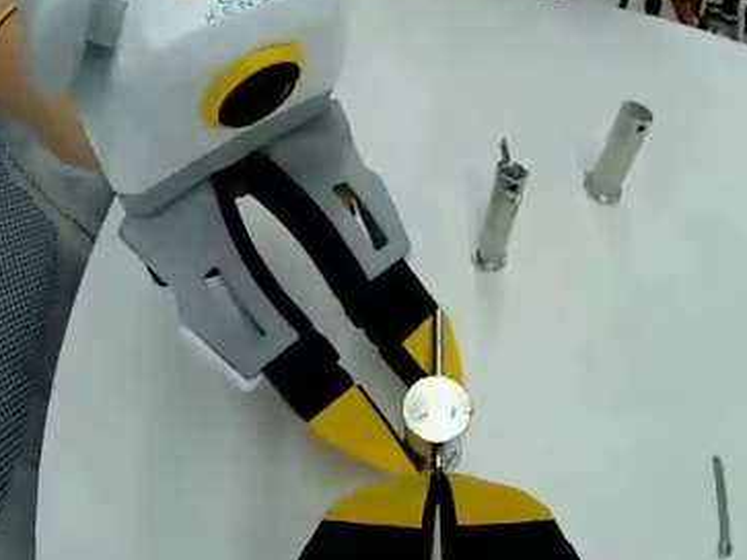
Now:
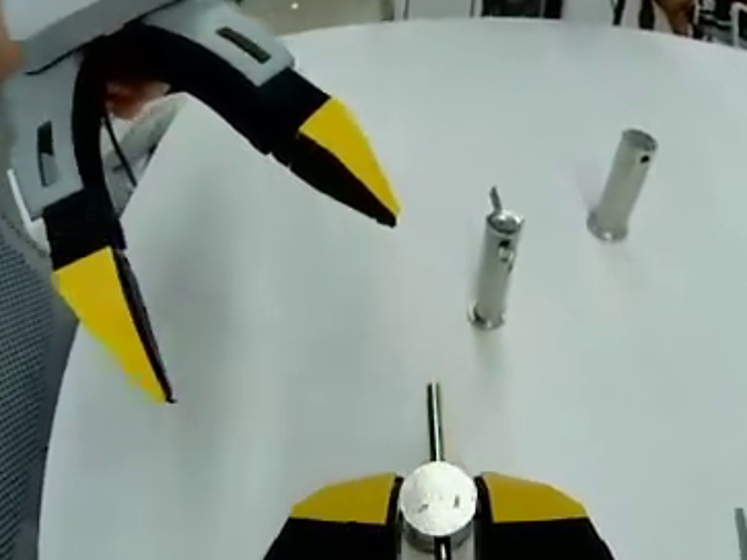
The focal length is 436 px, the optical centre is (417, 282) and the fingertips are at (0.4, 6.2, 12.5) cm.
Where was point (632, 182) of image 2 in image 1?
[628, 148]
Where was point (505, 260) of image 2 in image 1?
[511, 202]
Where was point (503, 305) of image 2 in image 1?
[504, 249]
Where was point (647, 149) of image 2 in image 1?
[643, 119]
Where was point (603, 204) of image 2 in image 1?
[600, 168]
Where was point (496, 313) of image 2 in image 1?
[498, 257]
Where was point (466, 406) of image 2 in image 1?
[467, 334]
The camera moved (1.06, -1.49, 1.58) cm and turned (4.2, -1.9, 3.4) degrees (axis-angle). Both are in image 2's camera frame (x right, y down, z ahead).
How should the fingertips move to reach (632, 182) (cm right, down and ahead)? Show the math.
Match in image 1: (628, 148)
Lens distortion: too large to triangulate
Depth by eye ~ 20.0 cm
Right of the camera ~ 11.0 cm
Down from the camera ~ -5.1 cm
Offset = (right, down, depth) - fingertips = (11.0, -5.1, 20.0) - (0.4, 6.2, 12.5) = (10.6, -11.3, 7.5) cm
Is that point where the fingertips would close? no
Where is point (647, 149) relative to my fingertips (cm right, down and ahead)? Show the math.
Match in image 1: (643, 119)
Lens distortion: too large to triangulate
Depth by eye ~ 18.4 cm
Right of the camera ~ 11.2 cm
Down from the camera ~ -6.5 cm
Offset = (right, down, depth) - fingertips = (11.2, -6.5, 18.4) - (0.4, 6.2, 12.5) = (10.8, -12.7, 5.9) cm
Is that point where the fingertips would close? no
